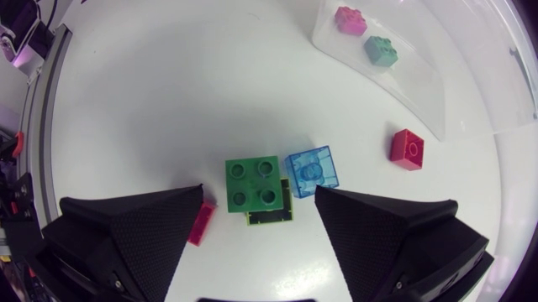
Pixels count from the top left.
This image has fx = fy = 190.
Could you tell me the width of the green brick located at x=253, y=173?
30 mm
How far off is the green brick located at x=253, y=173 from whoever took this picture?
109 mm
